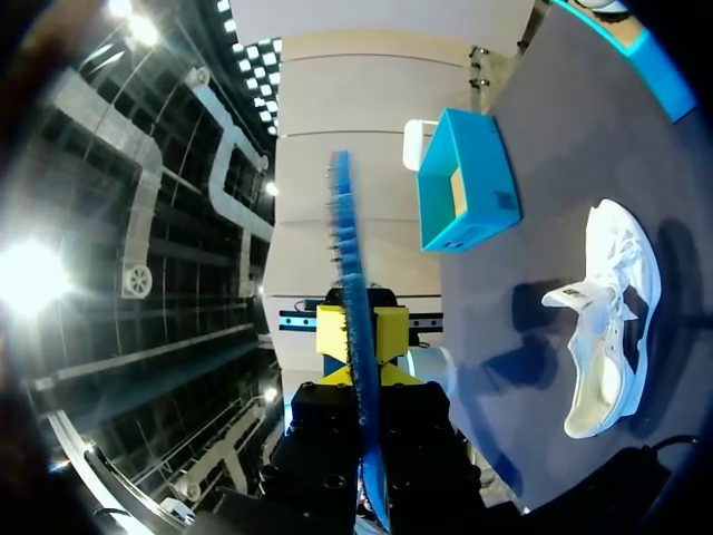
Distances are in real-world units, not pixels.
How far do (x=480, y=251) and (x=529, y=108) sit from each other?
0.423m

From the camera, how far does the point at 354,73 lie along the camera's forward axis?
59.76 inches

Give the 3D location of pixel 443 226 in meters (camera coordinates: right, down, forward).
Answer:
(0.255, -0.168, 0.792)

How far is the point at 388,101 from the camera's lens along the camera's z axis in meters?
1.654

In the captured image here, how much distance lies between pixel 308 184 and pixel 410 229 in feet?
3.163

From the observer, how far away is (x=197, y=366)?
329.9 cm

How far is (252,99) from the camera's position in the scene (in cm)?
325.0

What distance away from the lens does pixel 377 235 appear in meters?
1.910

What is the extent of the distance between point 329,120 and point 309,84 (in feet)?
1.487

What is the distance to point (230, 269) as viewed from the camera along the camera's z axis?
436.8 cm

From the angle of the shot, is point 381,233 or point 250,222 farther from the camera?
point 250,222

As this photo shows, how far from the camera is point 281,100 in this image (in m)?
1.594

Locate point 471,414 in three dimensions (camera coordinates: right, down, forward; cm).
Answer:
(32.1, 44.8, 60.7)

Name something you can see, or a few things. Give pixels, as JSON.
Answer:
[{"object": "insole", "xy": [348, 279]}]

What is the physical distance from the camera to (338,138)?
5.835ft

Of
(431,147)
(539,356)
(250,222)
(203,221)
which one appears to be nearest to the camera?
(539,356)

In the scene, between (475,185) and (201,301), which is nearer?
(475,185)

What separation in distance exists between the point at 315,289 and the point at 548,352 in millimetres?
1591
